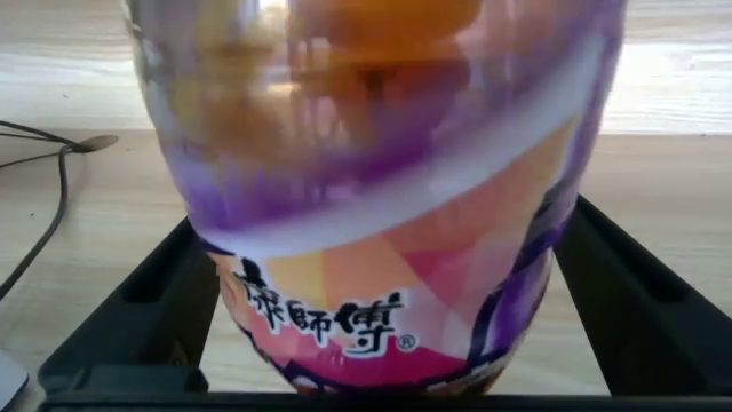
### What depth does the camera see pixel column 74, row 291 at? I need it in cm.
25.1

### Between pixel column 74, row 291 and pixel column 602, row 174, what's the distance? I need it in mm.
411

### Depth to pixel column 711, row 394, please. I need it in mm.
61

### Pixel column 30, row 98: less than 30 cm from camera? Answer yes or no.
No.

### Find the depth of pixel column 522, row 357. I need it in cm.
19.1

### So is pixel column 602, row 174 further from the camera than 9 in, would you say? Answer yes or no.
Yes.

